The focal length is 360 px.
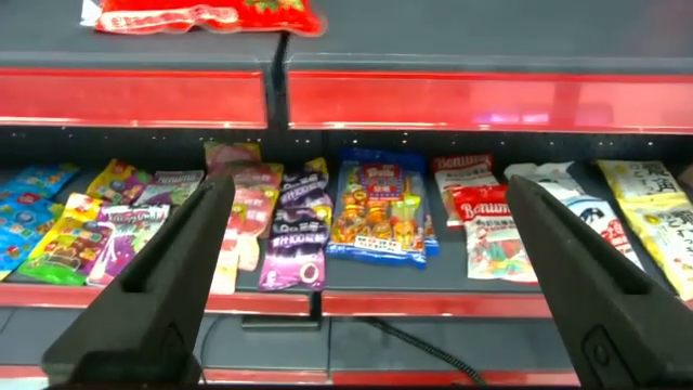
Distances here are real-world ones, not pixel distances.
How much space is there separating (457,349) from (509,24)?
64.5cm

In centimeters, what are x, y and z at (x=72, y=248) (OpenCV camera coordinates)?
(-38.4, 6.5, 50.1)

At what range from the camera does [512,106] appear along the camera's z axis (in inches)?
8.36

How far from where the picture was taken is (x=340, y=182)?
0.54 m

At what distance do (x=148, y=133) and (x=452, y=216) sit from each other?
0.50 metres

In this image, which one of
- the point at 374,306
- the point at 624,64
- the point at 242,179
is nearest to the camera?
the point at 624,64

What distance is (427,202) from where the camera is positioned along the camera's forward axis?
21.46 inches

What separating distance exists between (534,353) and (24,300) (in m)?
0.88

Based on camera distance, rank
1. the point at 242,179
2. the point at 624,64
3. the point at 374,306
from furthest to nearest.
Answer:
the point at 242,179
the point at 374,306
the point at 624,64

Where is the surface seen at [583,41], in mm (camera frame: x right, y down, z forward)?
(148, -99, 220)

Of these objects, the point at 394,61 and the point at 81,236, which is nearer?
the point at 394,61

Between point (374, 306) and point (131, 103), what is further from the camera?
point (374, 306)

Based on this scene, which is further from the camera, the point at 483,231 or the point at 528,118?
the point at 483,231

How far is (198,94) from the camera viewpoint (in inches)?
8.51

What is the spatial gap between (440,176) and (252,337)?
0.50 meters

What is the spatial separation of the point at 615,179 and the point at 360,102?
566mm

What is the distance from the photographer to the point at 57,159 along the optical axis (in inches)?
24.23

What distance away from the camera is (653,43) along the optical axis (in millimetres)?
218

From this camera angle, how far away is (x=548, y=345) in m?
0.73

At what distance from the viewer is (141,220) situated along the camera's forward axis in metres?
0.51

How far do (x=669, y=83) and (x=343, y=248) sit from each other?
35.7 centimetres

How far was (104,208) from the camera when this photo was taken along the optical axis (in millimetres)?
528

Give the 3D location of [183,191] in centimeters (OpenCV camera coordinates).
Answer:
(-25.6, -1.7, 56.7)
